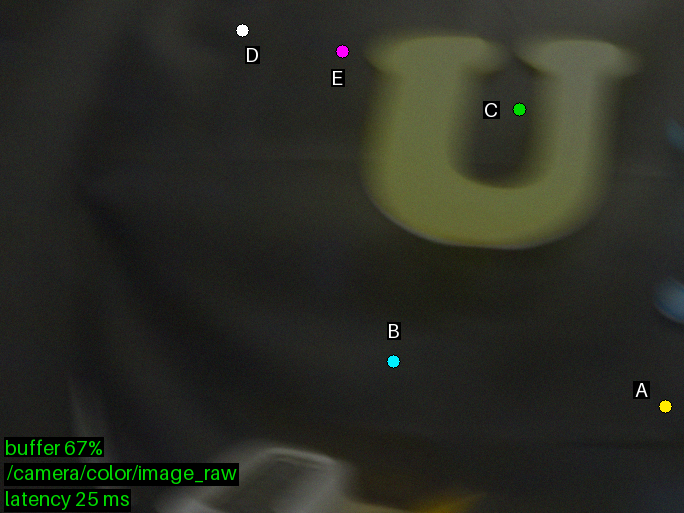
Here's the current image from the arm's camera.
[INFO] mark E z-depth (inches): 29
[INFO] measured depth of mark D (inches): 32
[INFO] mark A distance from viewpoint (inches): 22
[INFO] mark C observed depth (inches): 25
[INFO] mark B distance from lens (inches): 27
